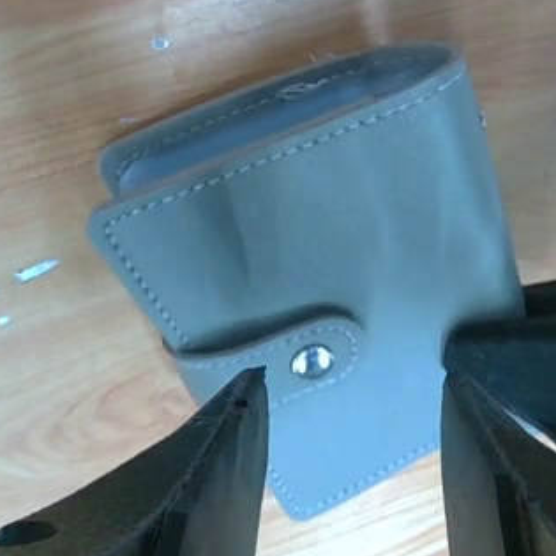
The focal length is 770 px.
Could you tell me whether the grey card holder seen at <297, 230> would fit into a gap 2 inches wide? no
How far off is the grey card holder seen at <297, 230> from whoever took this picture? Roughly 0.150 meters from the viewpoint.
